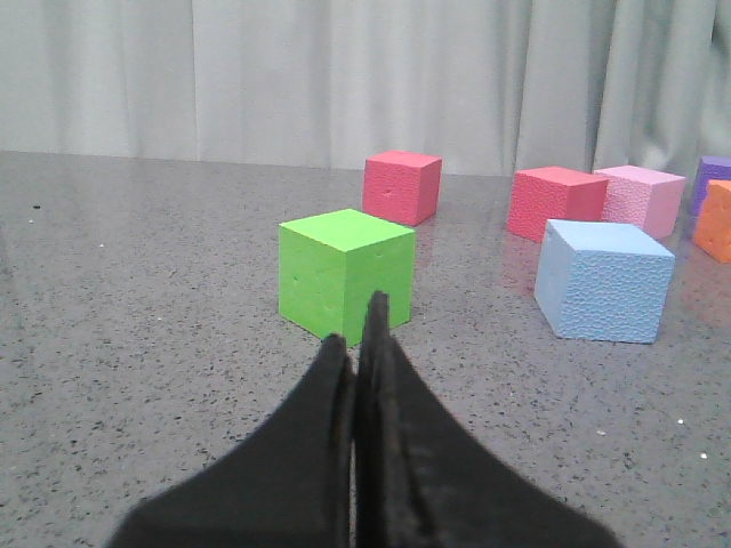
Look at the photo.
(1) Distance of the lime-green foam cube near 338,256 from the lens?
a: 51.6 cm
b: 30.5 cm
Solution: b
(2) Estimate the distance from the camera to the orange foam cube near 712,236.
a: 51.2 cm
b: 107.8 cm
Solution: a
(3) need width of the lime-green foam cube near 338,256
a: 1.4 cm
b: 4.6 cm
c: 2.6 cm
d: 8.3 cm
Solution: d
